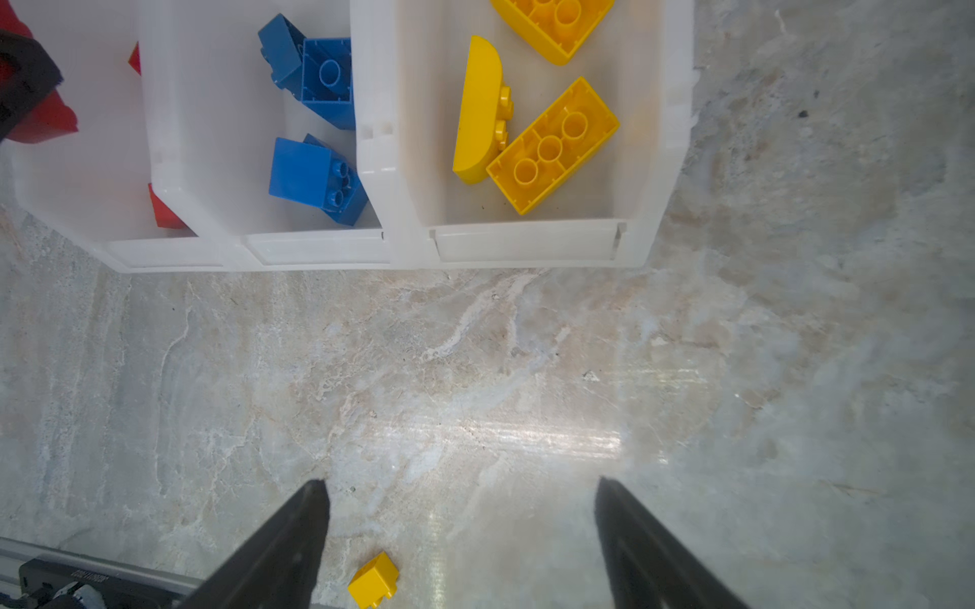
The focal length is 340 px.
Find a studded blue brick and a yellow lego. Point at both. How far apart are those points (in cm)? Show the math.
Studded blue brick: at (313, 178), depth ≈ 20.0 cm
Yellow lego: at (485, 102), depth ≈ 17.9 cm
Difference across the image ≈ 10.4 cm
Depth difference = 20.0 - 17.9 = 2.1 cm
Straight-line distance = √(difference across the image² + depth difference²) = √(10.4² + 2.1²) = 10.6 cm
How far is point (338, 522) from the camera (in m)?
0.265
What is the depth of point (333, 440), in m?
0.260
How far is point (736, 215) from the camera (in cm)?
18.7
